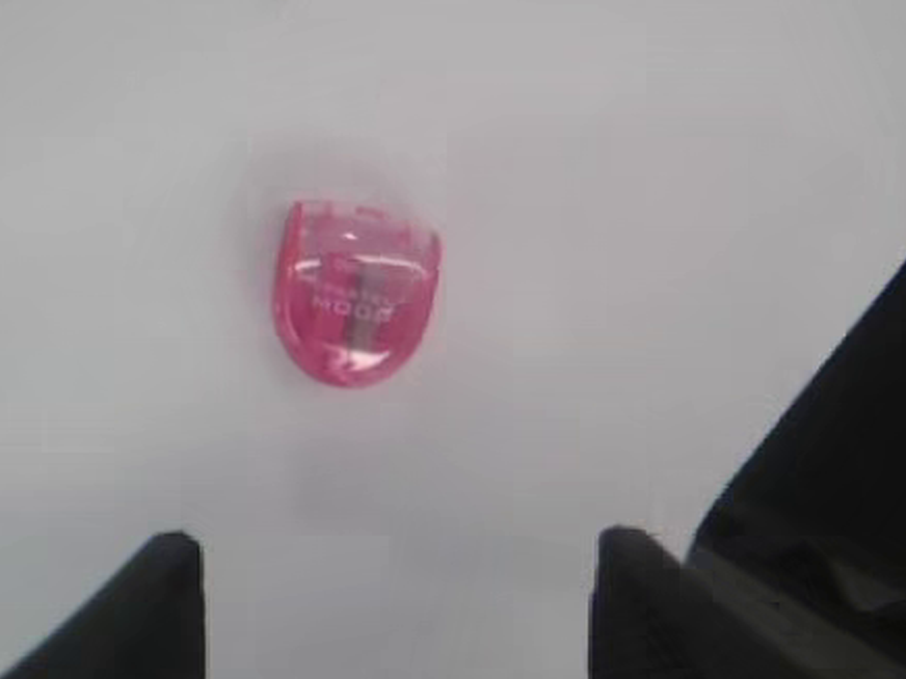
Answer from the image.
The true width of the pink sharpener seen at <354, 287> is 3.6 cm.
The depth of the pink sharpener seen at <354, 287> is 22.5 cm.
